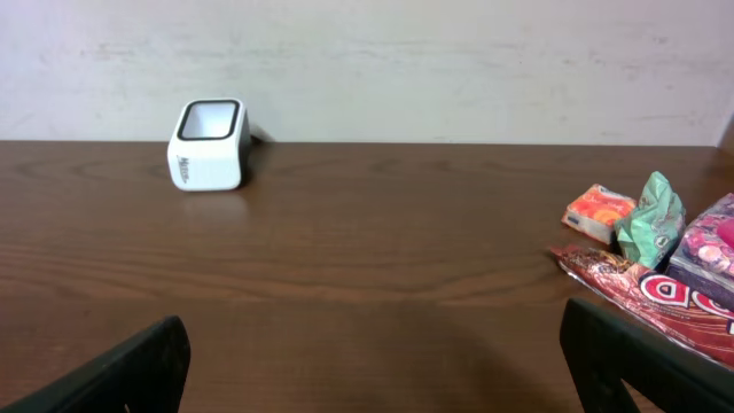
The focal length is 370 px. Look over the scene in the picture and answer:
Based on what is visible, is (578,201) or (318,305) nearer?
(318,305)

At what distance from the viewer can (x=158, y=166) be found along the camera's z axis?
21.41 inches

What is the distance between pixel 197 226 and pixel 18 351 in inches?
7.07

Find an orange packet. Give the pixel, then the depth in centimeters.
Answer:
(599,210), 39.1 centimeters

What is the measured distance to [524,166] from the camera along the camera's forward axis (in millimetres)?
537

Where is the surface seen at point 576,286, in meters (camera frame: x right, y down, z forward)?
(0.194, 0.074, 0.338)

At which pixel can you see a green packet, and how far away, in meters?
(649, 218), 0.341 meters

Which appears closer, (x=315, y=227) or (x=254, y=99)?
(x=315, y=227)

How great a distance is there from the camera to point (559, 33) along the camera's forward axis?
508 mm

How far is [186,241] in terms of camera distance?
39.7cm

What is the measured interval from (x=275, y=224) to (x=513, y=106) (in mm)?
394

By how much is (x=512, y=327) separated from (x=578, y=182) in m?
0.290

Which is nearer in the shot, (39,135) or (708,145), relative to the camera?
(708,145)

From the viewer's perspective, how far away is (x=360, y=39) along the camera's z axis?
52.2 cm

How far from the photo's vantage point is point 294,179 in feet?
1.671

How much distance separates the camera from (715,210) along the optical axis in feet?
1.099

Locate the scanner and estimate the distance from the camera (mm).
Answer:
[209,143], 453 mm

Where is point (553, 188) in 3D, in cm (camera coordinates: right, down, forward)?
(24.9, -2.1, 48.6)

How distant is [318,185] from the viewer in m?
0.497

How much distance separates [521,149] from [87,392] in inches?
24.14

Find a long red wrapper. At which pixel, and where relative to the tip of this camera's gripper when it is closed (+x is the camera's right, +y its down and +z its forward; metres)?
(631, 293), offset (0.225, 0.039, 0.214)
